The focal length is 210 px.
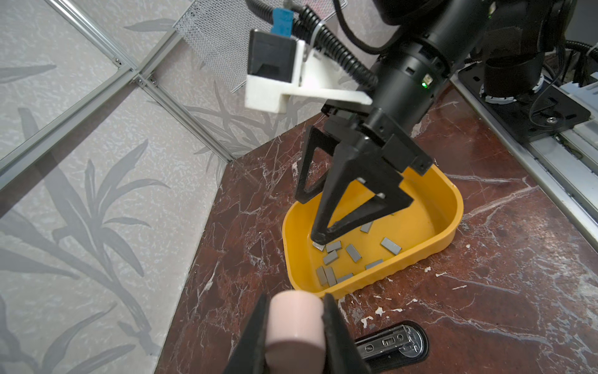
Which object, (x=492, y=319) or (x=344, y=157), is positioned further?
(x=492, y=319)

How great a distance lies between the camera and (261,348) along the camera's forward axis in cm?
6.6

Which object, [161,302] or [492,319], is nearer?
[492,319]

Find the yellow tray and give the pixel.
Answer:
[446,219]

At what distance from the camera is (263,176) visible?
0.627 m

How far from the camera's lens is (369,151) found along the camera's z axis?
13.5 cm

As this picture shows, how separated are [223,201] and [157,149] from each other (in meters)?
0.247

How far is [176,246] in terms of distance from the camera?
0.602 meters

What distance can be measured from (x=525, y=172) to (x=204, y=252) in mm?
663

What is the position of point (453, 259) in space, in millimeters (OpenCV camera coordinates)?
(198, 87, 266)

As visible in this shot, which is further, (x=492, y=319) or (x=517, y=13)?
(x=517, y=13)

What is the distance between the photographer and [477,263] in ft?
0.823

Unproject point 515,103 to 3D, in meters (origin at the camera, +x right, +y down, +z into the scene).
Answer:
(0.329, -0.116, 0.316)

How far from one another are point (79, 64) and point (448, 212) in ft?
2.823

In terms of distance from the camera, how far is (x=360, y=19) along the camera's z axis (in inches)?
21.33

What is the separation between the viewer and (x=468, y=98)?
14.77 inches

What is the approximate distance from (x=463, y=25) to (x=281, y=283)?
1.295 ft

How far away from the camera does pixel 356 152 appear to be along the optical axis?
0.441 ft
